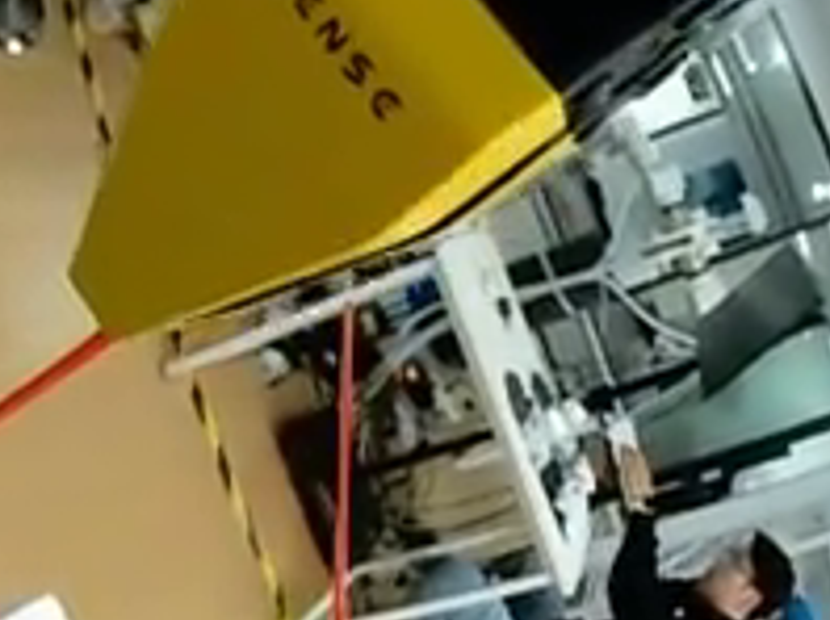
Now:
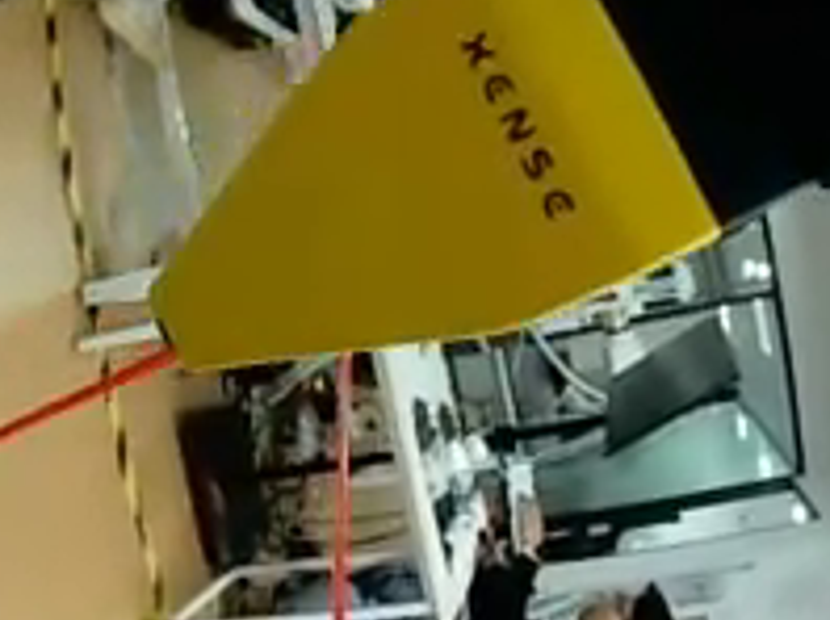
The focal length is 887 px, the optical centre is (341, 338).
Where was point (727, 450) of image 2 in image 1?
[826, 376]
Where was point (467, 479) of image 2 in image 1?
[569, 444]
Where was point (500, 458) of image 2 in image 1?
[600, 419]
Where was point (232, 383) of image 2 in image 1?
[325, 384]
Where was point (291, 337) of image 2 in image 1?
[193, 293]
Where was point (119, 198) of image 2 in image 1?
hidden
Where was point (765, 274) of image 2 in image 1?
out of view
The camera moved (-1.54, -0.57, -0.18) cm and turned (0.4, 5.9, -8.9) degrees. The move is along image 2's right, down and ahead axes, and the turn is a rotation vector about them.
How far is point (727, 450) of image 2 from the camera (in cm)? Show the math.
Match in image 1: (826, 376)
Lens distortion: too large to triangulate
Depth by eye ≈ 551.8 cm
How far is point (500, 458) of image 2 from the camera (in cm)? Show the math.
Match in image 1: (600, 419)
Lens distortion: too large to triangulate
Depth by eye ≈ 215.1 cm
